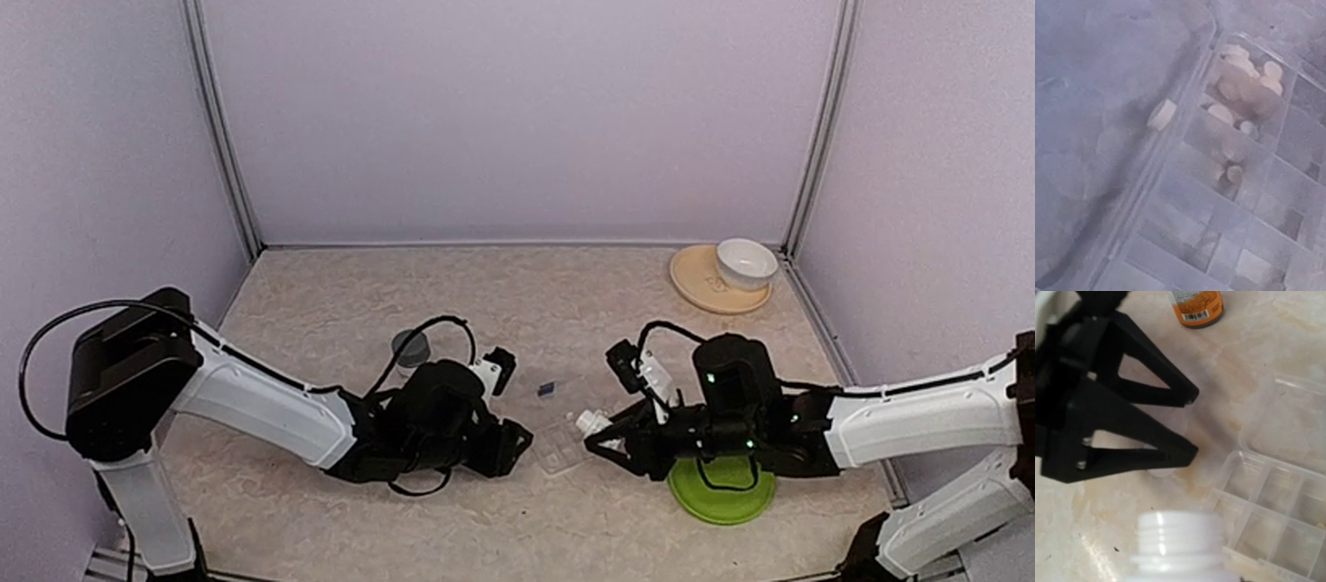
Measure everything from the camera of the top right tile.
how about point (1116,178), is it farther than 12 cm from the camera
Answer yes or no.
Yes.

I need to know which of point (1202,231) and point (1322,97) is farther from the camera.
Point (1322,97).

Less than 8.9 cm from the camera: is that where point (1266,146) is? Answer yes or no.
No.

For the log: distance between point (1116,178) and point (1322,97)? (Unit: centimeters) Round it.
About 11 cm.

